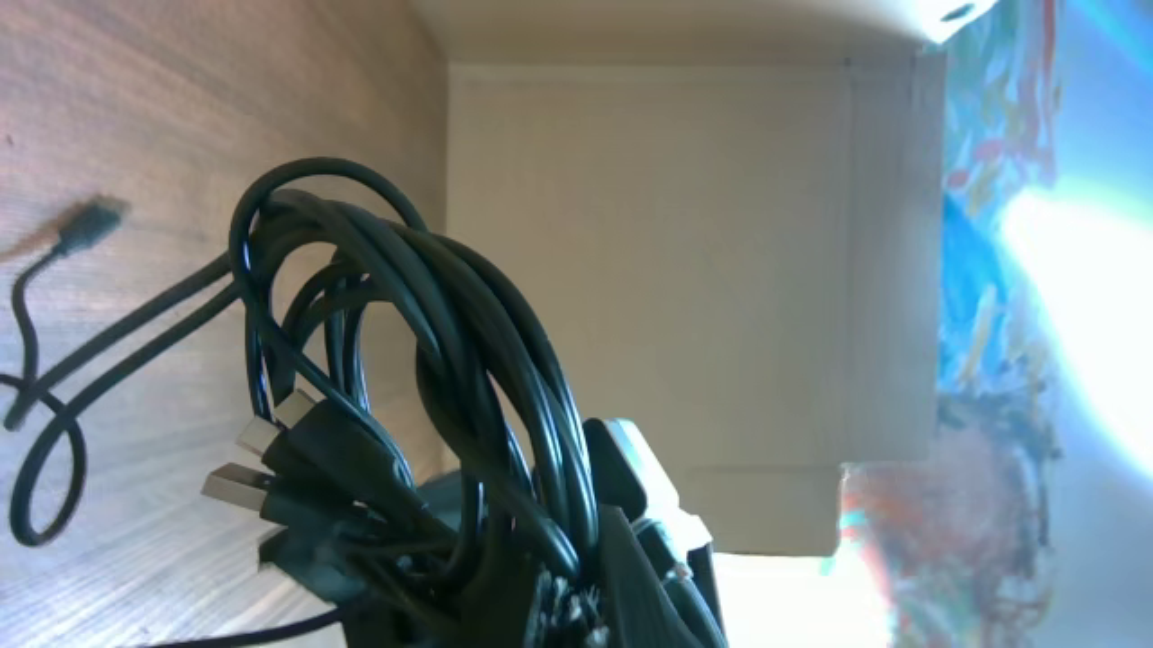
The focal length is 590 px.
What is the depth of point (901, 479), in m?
2.26
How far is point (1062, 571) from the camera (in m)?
2.14
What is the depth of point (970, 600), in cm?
226.9
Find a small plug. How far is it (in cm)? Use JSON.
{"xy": [94, 224], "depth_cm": 30.0}
